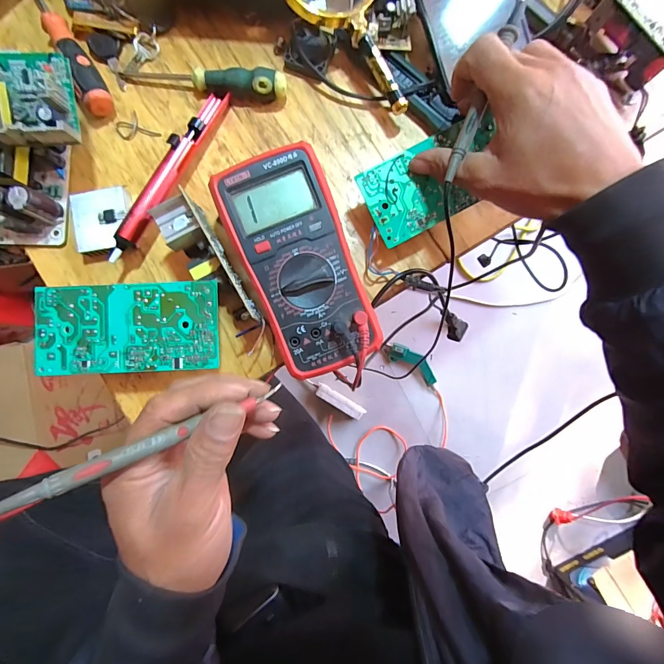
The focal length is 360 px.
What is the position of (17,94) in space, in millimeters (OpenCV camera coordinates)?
(-250, -189, 290)

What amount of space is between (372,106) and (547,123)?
17.7 cm

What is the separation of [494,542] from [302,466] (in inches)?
10.61

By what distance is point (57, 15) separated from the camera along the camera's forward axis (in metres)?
0.33

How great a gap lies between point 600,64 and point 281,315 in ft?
1.23

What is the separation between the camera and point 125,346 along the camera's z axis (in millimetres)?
298

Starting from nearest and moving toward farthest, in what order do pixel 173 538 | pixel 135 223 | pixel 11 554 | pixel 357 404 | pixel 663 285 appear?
pixel 173 538 < pixel 663 285 < pixel 135 223 < pixel 11 554 < pixel 357 404

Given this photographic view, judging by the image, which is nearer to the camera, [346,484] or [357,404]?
[346,484]

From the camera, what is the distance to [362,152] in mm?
346

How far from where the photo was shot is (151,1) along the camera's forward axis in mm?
334

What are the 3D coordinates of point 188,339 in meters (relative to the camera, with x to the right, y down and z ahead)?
(-0.118, 0.006, 0.298)

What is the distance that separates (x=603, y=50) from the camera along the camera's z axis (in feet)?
1.13

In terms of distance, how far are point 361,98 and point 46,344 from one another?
13.94 inches

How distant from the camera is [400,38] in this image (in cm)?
33.3

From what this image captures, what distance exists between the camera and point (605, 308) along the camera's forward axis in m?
0.25

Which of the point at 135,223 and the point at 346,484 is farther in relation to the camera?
the point at 346,484

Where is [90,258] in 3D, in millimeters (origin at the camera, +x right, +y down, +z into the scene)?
(-229, -70, 345)

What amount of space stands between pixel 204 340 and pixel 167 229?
0.307 ft

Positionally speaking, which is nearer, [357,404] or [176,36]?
[176,36]

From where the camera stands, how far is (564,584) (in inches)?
32.48

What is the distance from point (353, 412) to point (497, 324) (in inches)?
16.11

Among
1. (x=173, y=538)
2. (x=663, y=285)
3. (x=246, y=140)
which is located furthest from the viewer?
(x=246, y=140)

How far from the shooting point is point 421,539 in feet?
1.04
